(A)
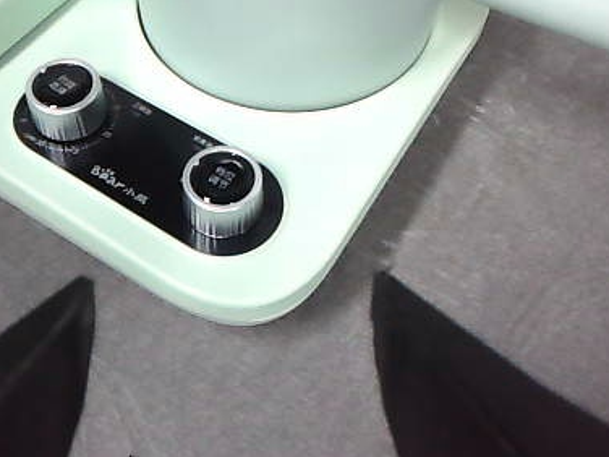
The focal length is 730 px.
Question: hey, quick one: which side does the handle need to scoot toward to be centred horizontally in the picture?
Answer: Left.

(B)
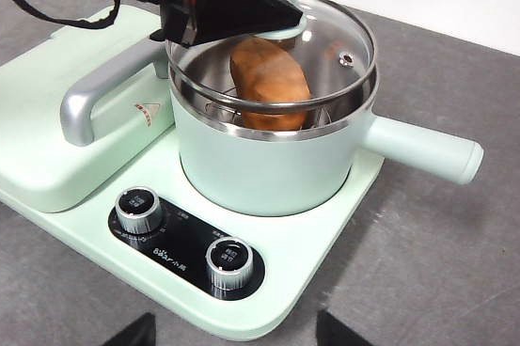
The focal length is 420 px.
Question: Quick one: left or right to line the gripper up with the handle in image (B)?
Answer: Right.

